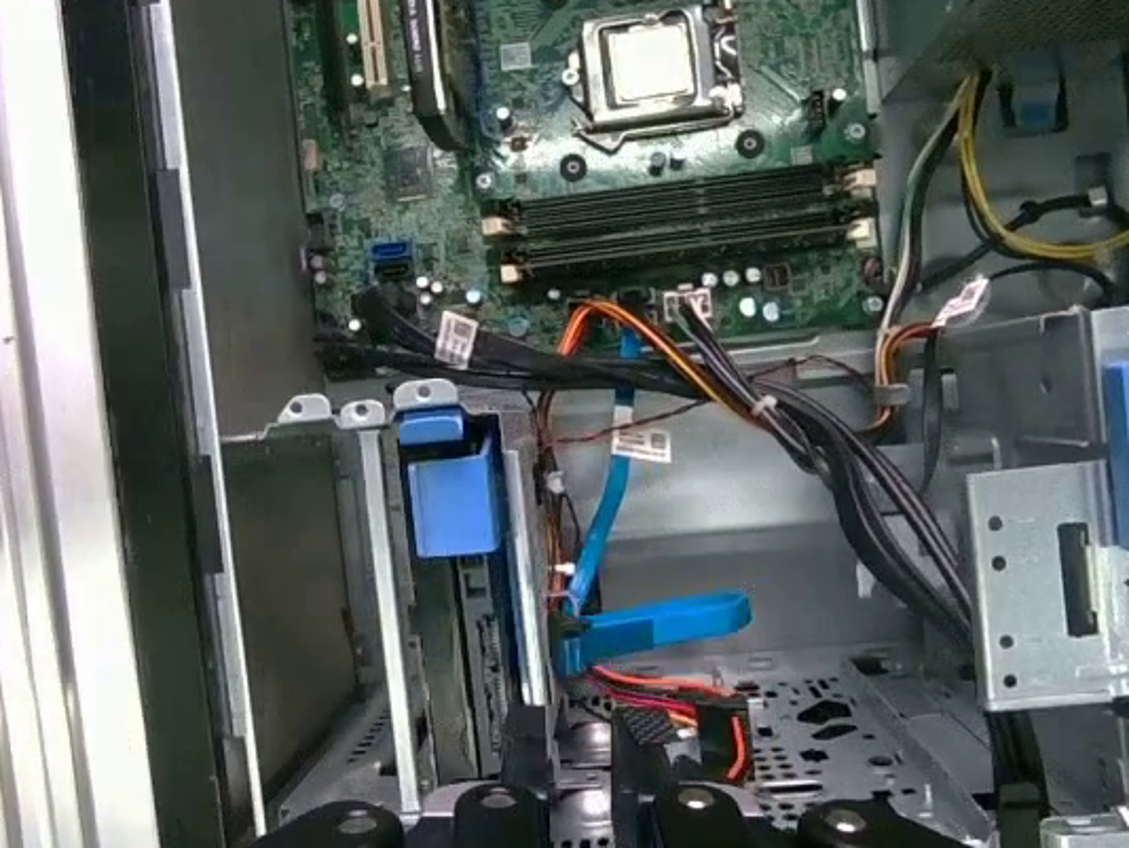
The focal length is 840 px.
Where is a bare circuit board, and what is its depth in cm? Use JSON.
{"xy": [561, 104], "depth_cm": 36.2}
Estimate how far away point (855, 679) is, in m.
0.35
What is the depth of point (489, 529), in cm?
22.8
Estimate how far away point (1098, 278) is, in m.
0.30
